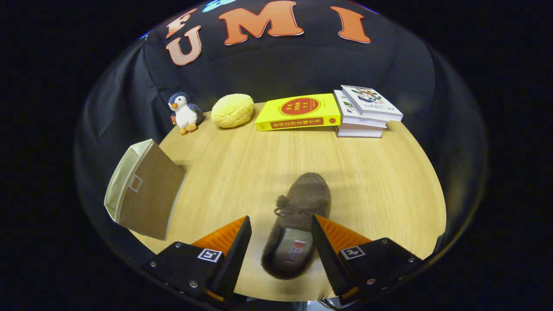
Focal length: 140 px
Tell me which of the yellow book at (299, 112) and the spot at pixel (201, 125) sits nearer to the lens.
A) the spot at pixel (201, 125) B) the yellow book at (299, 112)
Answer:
B) the yellow book at (299, 112)
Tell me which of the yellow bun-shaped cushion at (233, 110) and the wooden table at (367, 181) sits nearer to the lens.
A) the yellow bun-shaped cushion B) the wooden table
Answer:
B) the wooden table
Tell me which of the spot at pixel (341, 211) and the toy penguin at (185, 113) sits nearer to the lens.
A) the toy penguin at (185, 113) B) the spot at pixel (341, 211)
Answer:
B) the spot at pixel (341, 211)
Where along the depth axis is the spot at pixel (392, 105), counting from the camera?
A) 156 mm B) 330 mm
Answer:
B) 330 mm
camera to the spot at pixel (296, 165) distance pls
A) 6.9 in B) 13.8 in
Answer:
B) 13.8 in
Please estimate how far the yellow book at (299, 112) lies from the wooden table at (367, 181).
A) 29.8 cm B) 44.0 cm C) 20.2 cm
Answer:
A) 29.8 cm
